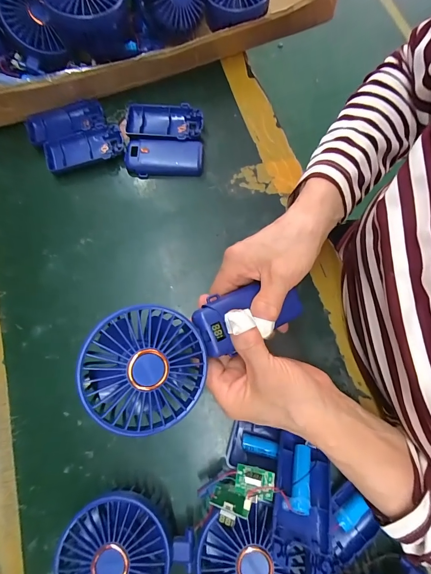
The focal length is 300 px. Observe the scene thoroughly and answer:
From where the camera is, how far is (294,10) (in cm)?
38.2

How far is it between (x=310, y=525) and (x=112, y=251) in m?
0.316

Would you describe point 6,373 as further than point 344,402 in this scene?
Yes

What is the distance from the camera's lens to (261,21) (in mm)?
373

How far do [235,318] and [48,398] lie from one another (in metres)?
0.217

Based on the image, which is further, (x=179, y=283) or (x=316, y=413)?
(x=179, y=283)

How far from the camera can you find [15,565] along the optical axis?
25.6 centimetres

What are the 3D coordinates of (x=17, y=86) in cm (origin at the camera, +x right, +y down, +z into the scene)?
(-22.9, -23.2, 34.8)

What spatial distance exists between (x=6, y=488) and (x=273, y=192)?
40.6 cm

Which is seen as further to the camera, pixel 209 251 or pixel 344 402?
pixel 209 251

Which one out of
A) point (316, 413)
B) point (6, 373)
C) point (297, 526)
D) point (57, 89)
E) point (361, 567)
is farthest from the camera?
point (57, 89)

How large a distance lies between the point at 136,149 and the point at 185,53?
13.9cm

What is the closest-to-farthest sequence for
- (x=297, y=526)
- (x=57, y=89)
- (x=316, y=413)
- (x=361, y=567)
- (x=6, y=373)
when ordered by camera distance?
(x=316, y=413)
(x=297, y=526)
(x=361, y=567)
(x=6, y=373)
(x=57, y=89)

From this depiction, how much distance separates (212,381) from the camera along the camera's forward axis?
231 millimetres

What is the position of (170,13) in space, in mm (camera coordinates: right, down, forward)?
(-57, -351, 386)

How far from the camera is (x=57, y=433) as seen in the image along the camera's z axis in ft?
0.962

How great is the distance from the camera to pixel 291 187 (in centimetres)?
36.4

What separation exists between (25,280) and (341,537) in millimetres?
404

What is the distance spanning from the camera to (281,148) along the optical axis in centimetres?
37.5

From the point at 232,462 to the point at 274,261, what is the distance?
0.186m

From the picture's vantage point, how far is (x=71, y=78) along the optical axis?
355 millimetres

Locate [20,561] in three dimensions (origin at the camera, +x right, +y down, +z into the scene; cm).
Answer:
(-16.8, 23.6, 25.8)

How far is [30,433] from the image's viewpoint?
29.2cm
